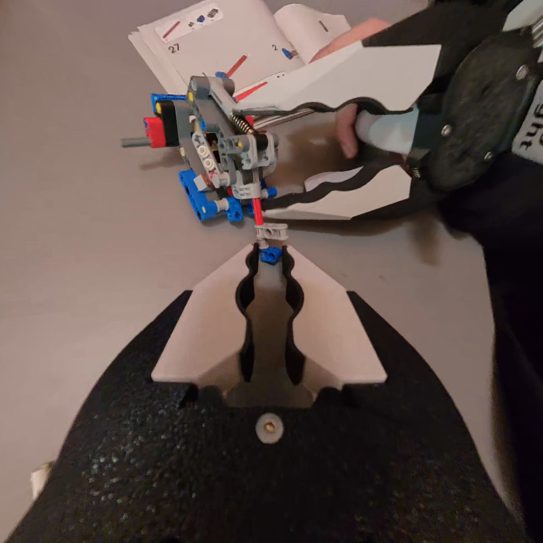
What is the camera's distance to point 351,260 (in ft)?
0.608

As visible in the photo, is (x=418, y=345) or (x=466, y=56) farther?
(x=418, y=345)

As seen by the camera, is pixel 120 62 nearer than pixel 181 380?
No

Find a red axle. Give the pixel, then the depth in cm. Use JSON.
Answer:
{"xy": [258, 209], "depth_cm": 13.4}

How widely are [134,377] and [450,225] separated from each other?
0.303 meters

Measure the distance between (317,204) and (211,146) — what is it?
7.1cm

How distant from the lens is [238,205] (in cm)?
14.2

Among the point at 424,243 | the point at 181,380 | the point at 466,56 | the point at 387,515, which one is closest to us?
the point at 387,515

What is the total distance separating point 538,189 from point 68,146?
336mm

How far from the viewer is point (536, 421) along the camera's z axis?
0.595 feet

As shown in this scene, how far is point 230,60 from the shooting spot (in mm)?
176

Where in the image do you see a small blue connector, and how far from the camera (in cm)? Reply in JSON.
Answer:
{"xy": [269, 255], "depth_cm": 15.2}

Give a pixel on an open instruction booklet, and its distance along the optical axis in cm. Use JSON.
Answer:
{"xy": [223, 38], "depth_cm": 17.8}

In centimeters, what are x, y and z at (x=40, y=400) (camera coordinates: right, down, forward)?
(-10.3, 5.8, 10.1)

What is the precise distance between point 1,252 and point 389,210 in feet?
0.715

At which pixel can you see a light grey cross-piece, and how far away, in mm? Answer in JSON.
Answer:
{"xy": [271, 232], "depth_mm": 137}

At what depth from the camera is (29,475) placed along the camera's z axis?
3.71 inches

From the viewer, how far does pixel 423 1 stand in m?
0.391

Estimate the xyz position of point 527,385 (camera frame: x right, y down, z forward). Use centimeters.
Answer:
(21.7, 9.7, 19.4)

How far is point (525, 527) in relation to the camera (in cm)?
17.2

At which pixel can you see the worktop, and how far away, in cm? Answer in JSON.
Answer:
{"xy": [73, 235], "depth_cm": 12.3}

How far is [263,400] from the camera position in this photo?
0.439 feet

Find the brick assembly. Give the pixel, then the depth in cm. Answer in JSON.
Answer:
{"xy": [219, 147], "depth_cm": 12.3}
